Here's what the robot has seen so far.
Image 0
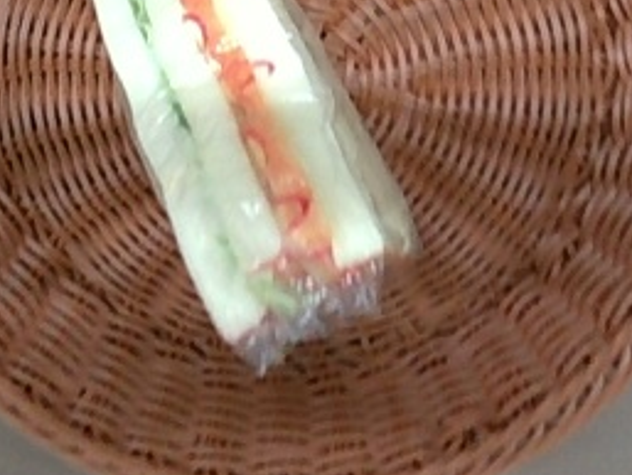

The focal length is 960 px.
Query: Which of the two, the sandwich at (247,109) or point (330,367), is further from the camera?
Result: It would be point (330,367).
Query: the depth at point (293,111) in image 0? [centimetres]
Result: It's about 24.4 centimetres away.
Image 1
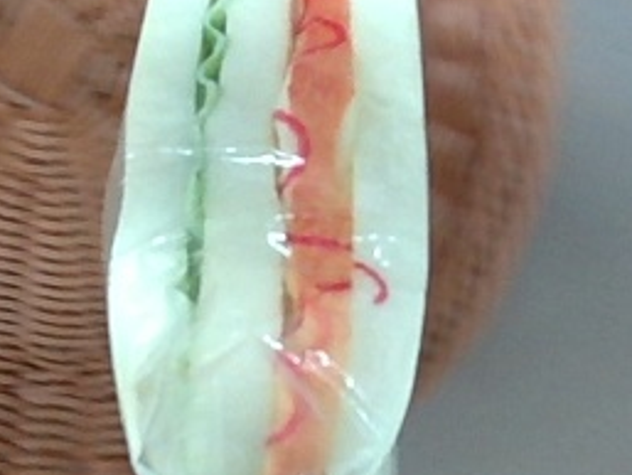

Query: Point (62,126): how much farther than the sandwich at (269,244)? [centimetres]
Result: Around 17.0 centimetres, I think.
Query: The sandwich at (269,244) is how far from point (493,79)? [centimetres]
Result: 13.1 centimetres or so.
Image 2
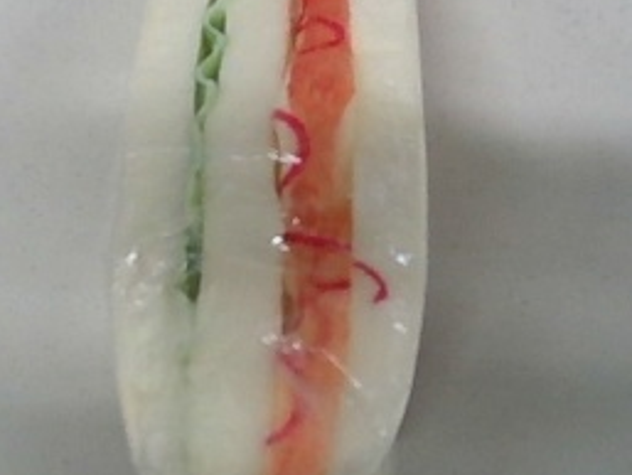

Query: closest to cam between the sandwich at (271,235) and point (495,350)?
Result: Should be the sandwich at (271,235).
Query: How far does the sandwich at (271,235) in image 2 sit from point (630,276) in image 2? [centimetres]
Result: Straight line: 12.6 centimetres.
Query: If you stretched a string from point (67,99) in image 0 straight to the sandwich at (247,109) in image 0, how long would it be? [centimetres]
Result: roughly 11.1 centimetres
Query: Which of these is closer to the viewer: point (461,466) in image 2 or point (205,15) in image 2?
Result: Point (205,15) in image 2 is closest.
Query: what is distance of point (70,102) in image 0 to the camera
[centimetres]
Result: Maybe 33.4 centimetres.
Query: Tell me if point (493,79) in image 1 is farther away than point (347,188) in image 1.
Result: Yep.
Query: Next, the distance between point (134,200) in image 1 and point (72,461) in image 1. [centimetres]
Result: Somewhere around 19.2 centimetres.
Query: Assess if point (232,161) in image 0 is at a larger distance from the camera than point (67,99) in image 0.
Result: Nope.
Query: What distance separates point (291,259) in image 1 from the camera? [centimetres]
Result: 13.6 centimetres, roughly.
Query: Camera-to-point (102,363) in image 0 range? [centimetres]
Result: Approximately 34.4 centimetres.
